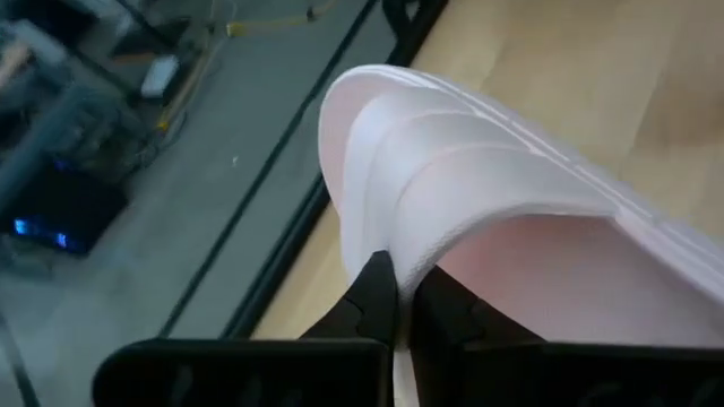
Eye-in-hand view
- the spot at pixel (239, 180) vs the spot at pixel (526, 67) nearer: the spot at pixel (526, 67)
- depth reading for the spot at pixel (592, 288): 0.12 m
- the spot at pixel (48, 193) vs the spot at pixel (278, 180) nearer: the spot at pixel (278, 180)
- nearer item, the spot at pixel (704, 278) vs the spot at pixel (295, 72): the spot at pixel (704, 278)
